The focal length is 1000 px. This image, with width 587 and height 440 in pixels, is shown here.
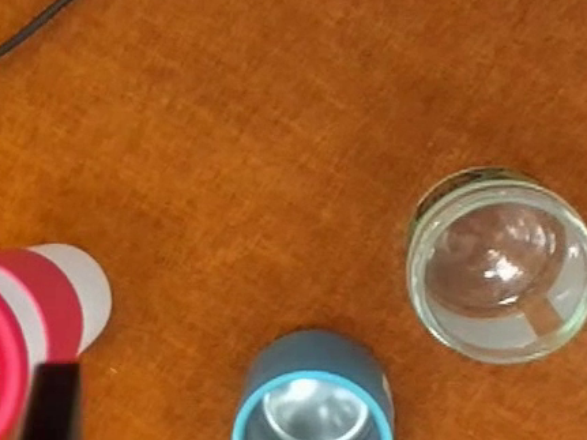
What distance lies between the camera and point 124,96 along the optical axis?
586 millimetres

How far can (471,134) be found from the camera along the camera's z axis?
22.49 inches

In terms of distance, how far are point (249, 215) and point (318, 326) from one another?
0.077 metres

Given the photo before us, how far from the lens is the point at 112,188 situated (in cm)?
59.6

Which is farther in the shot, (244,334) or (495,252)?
(244,334)

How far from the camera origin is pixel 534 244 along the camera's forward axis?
0.487 metres

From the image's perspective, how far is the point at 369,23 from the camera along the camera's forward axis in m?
0.569

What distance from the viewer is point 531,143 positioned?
568 millimetres

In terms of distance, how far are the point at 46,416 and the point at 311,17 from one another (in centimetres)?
46.2

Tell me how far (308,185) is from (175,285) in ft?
0.330

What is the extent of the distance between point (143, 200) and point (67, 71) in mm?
89

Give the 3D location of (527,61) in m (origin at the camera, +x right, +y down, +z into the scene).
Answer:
(0.124, -0.085, 0.566)

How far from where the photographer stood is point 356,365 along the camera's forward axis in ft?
1.784

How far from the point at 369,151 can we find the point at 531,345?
0.506ft

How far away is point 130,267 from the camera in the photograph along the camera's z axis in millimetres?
601

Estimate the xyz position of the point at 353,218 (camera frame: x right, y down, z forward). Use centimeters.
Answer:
(3.3, 0.0, 58.3)

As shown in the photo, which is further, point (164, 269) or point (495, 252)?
point (164, 269)

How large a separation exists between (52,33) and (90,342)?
7.26 inches

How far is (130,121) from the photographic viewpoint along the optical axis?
1.930 ft

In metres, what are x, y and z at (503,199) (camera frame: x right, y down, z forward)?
(0.095, -0.009, 0.475)
